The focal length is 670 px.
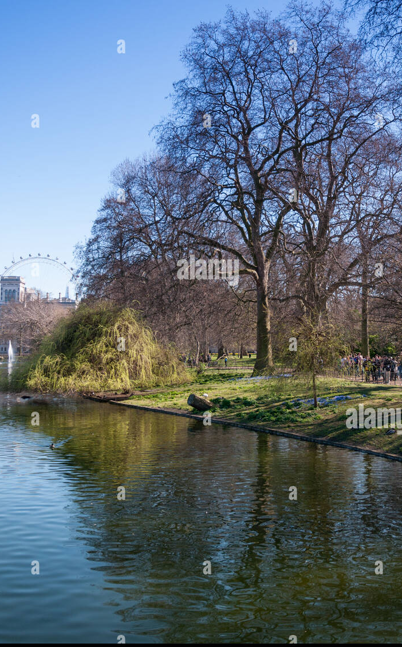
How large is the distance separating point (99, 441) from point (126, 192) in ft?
103

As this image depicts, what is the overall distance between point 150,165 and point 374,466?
37.1m

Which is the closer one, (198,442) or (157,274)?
(198,442)

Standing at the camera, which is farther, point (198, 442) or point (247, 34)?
point (247, 34)

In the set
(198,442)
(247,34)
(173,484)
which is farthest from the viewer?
(247,34)

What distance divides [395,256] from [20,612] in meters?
13.3

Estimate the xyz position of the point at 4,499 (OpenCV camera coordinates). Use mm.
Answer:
(-3765, 3375, 13098)

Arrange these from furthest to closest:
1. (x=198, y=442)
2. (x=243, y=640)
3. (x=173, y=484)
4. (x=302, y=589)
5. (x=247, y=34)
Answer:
1. (x=247, y=34)
2. (x=198, y=442)
3. (x=173, y=484)
4. (x=302, y=589)
5. (x=243, y=640)

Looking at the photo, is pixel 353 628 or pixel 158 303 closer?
pixel 353 628

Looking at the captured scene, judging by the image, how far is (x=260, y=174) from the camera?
3683cm

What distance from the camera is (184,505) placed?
12.7 metres

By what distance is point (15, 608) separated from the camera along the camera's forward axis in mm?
8032

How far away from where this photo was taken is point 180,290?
36564 millimetres

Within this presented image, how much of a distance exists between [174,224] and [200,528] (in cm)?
2705

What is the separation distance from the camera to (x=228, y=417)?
26.1 metres

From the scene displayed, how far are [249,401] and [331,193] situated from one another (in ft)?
41.0

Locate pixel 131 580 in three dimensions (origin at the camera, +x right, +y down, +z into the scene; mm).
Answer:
(-892, 3327, 8851)

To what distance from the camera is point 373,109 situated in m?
33.1

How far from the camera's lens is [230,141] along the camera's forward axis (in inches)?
1432

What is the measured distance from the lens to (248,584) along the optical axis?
8725mm

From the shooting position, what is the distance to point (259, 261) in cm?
3736

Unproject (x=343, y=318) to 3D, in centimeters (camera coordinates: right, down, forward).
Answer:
(836, -32, 3943)

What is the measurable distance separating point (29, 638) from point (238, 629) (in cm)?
222
